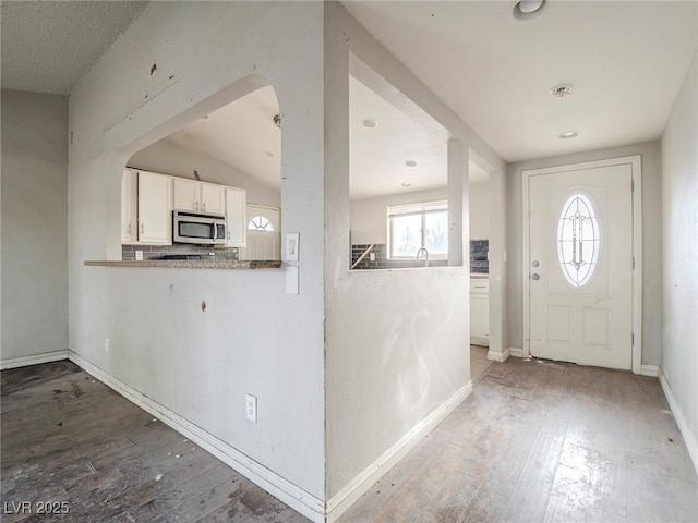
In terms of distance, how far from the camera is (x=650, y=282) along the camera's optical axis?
3227mm

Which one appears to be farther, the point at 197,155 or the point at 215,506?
the point at 197,155

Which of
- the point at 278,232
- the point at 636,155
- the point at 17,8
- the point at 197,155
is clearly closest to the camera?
the point at 17,8

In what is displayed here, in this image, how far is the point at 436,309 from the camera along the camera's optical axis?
2.33 meters

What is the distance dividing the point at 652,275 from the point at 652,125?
137 centimetres

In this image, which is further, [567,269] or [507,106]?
[567,269]

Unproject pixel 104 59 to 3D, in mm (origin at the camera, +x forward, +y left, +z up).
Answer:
(3031, 2209, 1825)

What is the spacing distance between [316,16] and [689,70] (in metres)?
2.24

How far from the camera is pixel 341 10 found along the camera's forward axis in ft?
5.04

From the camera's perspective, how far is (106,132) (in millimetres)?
2934

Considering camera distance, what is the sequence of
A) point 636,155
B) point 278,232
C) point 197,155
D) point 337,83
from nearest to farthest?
point 337,83, point 636,155, point 197,155, point 278,232

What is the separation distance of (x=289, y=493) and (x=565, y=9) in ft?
8.48

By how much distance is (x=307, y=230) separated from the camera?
1444 millimetres

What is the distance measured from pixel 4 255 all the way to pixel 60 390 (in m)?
1.68

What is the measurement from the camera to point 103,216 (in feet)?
9.89

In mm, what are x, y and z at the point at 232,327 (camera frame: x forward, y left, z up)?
(1775, 614, -349)

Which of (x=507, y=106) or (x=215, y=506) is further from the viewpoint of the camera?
(x=507, y=106)

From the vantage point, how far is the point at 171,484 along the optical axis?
1.64 metres

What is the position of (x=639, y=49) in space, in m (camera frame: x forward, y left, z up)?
(1.87, -1.61, 1.18)

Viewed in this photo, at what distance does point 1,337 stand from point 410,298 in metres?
4.13

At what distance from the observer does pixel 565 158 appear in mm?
3652

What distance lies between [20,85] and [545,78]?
4769mm

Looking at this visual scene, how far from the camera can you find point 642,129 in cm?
293
